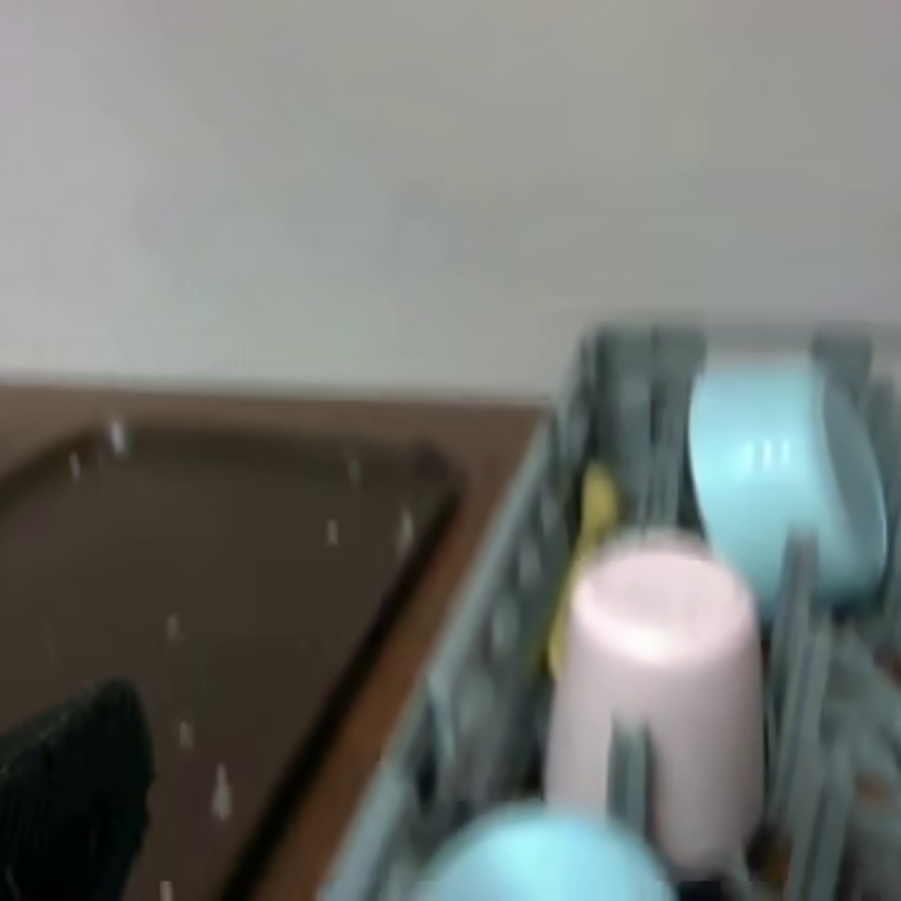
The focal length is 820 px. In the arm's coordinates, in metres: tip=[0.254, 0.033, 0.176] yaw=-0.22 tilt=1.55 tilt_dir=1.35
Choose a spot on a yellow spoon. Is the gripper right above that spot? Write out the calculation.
Yellow spoon: pixel (599, 489)
Where the gripper would land: below the image
Offset right in the image ~ 0.024 m
Offset up in the image ~ 0.310 m
Image right, in the arm's axes = (cos(yaw), sin(yaw)) = (cos(-0.22), sin(-0.22)) = (0.976, -0.218)
Image up, in the arm's axes = (-sin(yaw), cos(yaw)) = (0.218, 0.976)
Move = offset right * image right + offset up * image up = 0.024 * (0.976, -0.218) + 0.310 * (0.218, 0.976) = (0.091, 0.297) m
Target = tip + move = (0.254, 0.033) + (0.091, 0.297) = (0.345, 0.330) m
Distance to move = sqrt(0.091**2 + 0.297**2) = 0.311 m
Lined up (within 0.02 m)? 0.311 >= 0.02, so no
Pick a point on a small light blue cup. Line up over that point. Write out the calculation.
Small light blue cup: pixel (777, 434)
Where the gripper would land: below the image
Offset right in the image ~ 0.093 m
Offset up in the image ~ 0.231 m
Image right, in the arm's axes = (cos(yaw), sin(yaw)) = (cos(-0.22), sin(-0.22)) = (0.976, -0.218)
Image up, in the arm's axes = (-sin(yaw), cos(yaw)) = (0.218, 0.976)
Move = offset right * image right + offset up * image up = 0.093 * (0.976, -0.218) + 0.231 * (0.218, 0.976) = (0.141, 0.205) m
Target = tip + move = (0.254, 0.033) + (0.141, 0.205) = (0.395, 0.238) m
Distance to move = sqrt(0.141**2 + 0.205**2) = 0.249 m
Lined up already (within 0.02 m)? 0.249 >= 0.02, so no
